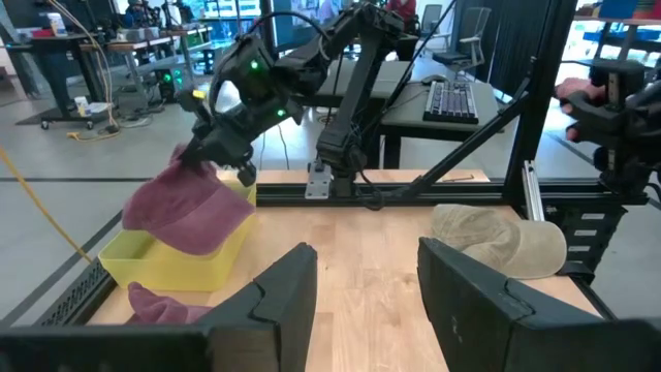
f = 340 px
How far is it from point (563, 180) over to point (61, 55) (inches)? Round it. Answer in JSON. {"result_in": 196}
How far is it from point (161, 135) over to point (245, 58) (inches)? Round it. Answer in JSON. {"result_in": 146}
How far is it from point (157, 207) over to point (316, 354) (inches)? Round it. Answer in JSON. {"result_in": 12}
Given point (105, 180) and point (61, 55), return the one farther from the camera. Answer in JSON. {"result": "point (61, 55)"}
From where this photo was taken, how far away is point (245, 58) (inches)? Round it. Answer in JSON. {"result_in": 18}
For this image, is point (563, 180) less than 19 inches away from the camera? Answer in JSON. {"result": false}
